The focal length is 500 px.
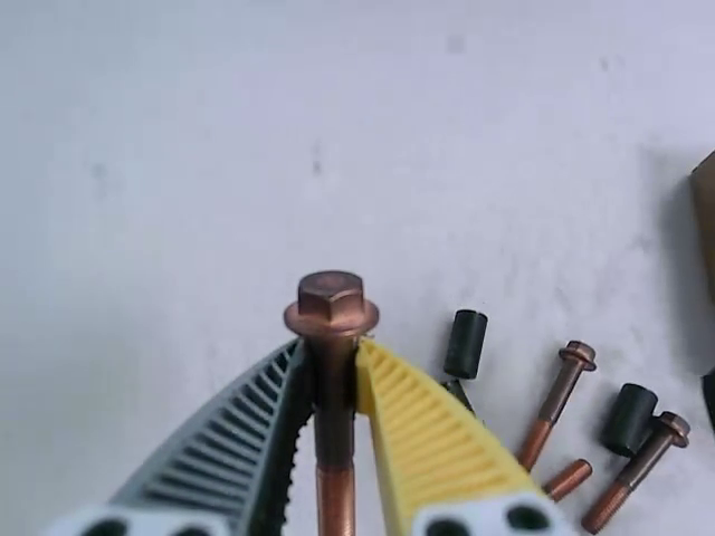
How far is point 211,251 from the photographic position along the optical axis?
300mm

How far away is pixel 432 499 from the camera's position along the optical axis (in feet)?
0.263

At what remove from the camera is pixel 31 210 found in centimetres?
31.5

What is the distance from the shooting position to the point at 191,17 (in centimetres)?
37.0

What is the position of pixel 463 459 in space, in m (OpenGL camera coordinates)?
(0.018, -0.032, -0.087)

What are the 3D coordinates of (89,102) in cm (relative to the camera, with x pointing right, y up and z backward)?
(-18.4, 11.5, -34.5)

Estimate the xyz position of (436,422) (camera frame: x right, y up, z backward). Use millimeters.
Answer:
(15, -29, -96)

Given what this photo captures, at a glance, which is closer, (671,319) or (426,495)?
(426,495)

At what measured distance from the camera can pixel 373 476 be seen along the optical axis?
25.2 cm

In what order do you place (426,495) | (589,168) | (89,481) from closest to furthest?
(426,495), (89,481), (589,168)

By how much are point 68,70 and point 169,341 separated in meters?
0.219

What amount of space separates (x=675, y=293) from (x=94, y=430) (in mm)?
325

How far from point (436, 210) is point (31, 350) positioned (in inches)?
9.60

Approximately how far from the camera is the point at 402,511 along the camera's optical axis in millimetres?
79

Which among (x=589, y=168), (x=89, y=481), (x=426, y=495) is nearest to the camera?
(x=426, y=495)

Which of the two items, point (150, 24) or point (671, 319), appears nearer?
point (671, 319)

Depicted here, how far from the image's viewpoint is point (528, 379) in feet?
0.878

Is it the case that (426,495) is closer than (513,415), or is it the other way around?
(426,495)

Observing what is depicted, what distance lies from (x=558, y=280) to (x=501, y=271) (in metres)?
0.032

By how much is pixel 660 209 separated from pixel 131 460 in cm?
33.0

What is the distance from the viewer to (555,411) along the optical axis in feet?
0.845

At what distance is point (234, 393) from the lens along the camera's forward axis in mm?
104

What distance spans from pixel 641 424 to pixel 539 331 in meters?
0.066
